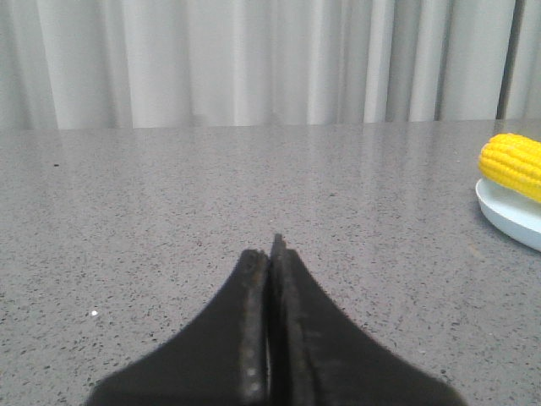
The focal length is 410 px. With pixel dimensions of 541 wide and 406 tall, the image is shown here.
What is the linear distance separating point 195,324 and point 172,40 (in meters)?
0.698

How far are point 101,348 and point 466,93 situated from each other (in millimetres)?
751

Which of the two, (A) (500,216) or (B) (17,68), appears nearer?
(A) (500,216)

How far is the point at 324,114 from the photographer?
2.468ft

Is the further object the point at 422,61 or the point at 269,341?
the point at 422,61

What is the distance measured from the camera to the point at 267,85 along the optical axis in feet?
2.438

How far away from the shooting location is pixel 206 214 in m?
0.391

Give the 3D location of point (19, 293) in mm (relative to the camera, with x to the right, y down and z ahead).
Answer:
(-169, 73, 279)

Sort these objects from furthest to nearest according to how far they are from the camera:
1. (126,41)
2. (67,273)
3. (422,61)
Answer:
(422,61)
(126,41)
(67,273)

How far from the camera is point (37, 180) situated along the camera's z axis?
1.612 feet

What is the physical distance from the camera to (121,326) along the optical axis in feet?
0.812

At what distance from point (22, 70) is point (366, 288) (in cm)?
72.3

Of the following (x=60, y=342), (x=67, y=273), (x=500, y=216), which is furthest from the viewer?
(x=500, y=216)

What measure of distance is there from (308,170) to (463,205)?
0.180m

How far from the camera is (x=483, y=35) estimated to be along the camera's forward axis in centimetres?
72.9

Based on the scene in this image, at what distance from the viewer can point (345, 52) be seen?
28.85 inches

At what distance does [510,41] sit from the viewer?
734 millimetres

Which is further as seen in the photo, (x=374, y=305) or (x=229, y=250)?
(x=229, y=250)

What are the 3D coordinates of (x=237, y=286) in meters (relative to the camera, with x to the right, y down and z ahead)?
(-0.007, 0.023, 0.092)

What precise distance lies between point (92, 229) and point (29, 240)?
1.93 inches

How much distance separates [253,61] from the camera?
2.352 feet

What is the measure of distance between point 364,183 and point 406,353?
257mm

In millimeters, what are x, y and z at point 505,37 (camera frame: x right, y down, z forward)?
(404, -253, 722)
